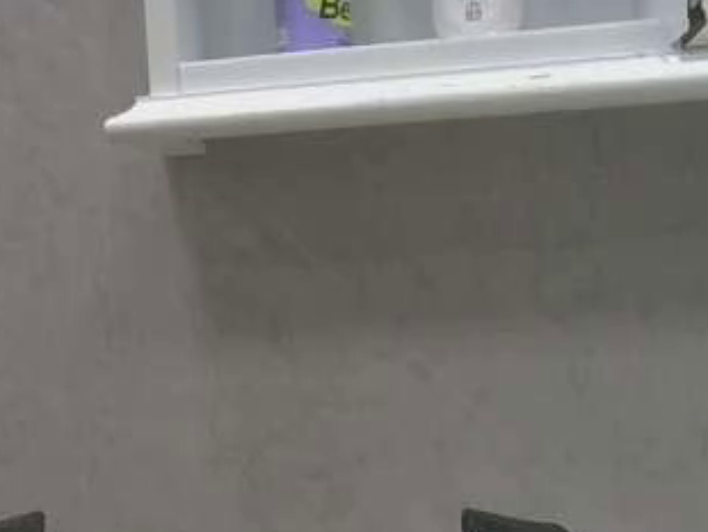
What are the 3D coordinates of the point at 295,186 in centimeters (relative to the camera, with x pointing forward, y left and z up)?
(57.5, 3.8, 5.1)

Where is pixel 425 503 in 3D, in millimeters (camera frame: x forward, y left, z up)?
(582, -47, -155)

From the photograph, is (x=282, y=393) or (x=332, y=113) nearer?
(x=332, y=113)

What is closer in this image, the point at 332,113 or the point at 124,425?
the point at 332,113

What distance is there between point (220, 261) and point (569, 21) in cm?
25.7

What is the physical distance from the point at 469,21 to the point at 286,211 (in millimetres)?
159

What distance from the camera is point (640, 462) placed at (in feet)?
1.89

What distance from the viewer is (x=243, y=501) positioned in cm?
58.6

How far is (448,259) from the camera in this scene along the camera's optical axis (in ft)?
1.88

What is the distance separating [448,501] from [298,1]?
0.33m

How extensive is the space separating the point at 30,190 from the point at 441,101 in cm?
28.5

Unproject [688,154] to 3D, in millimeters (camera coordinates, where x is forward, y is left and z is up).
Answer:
(567, -197, 66)

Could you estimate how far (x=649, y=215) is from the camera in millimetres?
569

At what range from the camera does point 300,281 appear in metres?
0.58

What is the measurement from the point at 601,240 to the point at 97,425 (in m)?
0.35

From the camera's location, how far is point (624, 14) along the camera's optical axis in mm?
560

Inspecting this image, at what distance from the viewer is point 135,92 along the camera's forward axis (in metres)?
0.57

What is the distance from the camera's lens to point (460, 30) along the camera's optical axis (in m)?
0.51

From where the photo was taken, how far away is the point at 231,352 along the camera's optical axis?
58.2 cm

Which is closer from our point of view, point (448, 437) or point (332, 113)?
point (332, 113)

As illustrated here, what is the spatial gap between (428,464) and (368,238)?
15.1 cm
